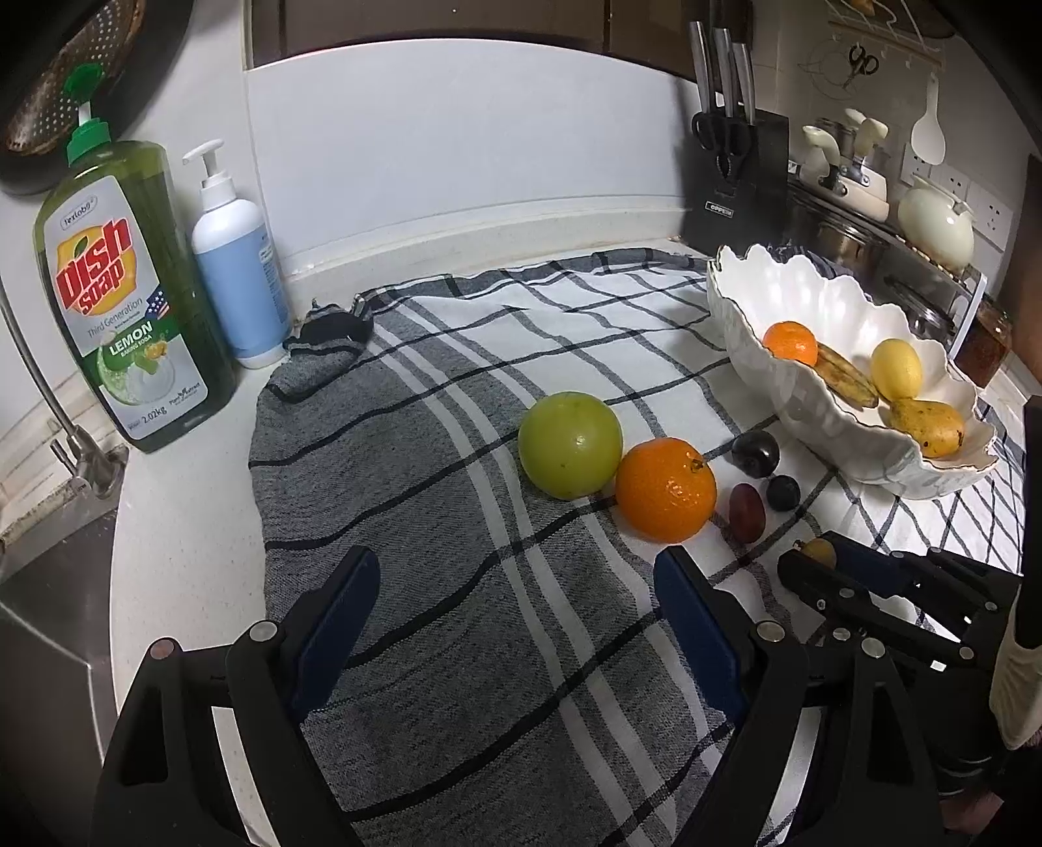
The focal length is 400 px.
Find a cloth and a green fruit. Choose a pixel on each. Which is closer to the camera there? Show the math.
Cloth: at (515, 695), depth ≈ 12.9 cm
Green fruit: at (570, 436), depth ≈ 16.7 cm
Depths: 12.9 < 16.7
Closer to the camera: cloth
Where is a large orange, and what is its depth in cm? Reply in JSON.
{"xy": [663, 481], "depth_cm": 15.5}
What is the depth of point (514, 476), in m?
0.20
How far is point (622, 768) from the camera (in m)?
0.11
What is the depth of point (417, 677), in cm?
13.2
